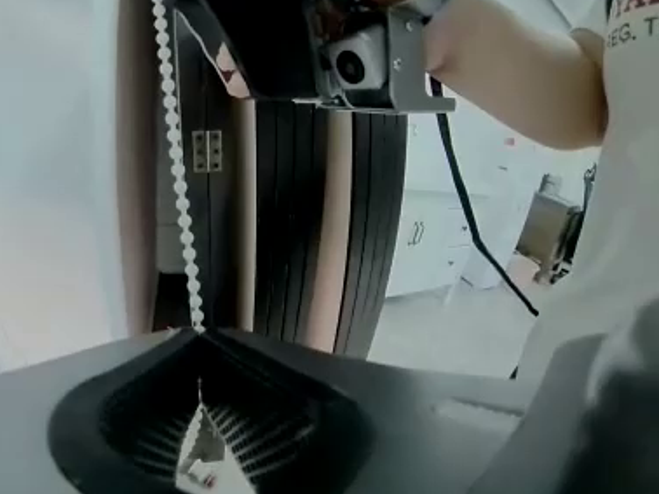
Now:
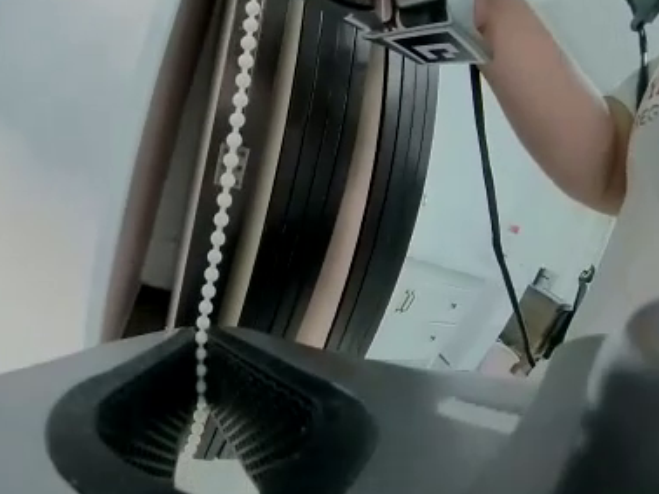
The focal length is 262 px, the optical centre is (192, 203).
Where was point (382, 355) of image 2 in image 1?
[403, 288]
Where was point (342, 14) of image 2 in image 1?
moved
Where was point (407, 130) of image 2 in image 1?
hidden
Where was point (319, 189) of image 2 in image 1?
[303, 149]
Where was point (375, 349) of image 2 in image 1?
[394, 286]
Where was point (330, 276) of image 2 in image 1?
[332, 230]
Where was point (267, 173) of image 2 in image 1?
[248, 146]
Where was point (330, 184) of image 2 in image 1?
[312, 142]
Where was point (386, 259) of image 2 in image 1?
[383, 201]
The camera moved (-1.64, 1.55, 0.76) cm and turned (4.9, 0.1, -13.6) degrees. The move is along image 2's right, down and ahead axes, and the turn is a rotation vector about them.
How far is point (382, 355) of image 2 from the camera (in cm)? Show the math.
Same point in image 1: (403, 288)
Lens distortion: too large to triangulate
Depth by eye: about 112.5 cm
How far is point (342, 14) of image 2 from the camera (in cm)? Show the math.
Same point in image 1: it moved, so can't triangulate
Depth by eye: about 13.5 cm
